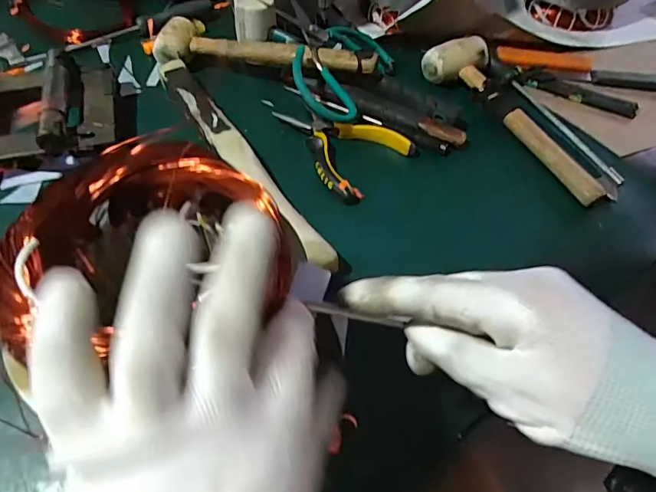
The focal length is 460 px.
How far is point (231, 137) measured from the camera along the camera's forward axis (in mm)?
451

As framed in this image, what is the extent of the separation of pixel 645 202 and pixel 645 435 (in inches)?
13.83

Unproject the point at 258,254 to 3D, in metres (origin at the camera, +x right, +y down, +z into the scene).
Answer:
(-0.026, 0.003, 0.170)

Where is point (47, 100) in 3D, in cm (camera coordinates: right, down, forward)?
(-26.8, -13.9, 43.6)

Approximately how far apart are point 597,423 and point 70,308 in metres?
0.203

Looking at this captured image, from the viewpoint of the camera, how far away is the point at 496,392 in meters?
0.200

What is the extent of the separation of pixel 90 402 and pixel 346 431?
1.624 feet

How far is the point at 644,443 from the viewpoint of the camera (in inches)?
7.34

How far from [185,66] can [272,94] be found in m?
0.103

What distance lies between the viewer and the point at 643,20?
710mm

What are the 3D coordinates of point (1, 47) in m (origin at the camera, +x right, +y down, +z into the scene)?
(-0.388, -0.236, 0.541)

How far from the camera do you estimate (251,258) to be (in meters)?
0.168

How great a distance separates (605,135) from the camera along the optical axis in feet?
1.784

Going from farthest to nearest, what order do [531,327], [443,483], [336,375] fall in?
1. [443,483]
2. [336,375]
3. [531,327]

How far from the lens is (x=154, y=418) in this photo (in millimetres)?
144

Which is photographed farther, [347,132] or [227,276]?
[347,132]

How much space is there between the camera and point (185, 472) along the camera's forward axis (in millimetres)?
148

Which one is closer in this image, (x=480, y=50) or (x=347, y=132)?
(x=347, y=132)

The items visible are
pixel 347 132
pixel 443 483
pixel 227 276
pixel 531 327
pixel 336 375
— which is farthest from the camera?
pixel 443 483

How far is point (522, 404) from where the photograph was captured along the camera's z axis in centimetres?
19.5

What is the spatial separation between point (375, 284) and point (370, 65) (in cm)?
33.8

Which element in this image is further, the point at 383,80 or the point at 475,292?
the point at 383,80

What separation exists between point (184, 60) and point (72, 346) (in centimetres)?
46.4
